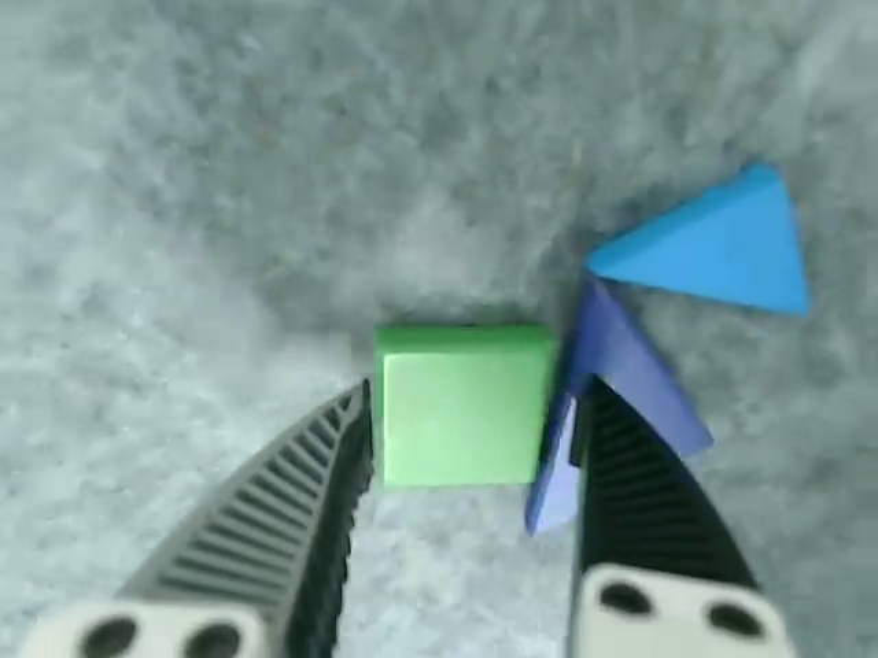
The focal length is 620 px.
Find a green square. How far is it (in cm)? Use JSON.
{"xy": [461, 391], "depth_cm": 12.0}
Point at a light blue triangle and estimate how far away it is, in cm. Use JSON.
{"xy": [727, 247], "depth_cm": 11.3}
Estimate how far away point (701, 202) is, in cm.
11.3
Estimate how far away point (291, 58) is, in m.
0.099
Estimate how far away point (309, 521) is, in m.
0.091
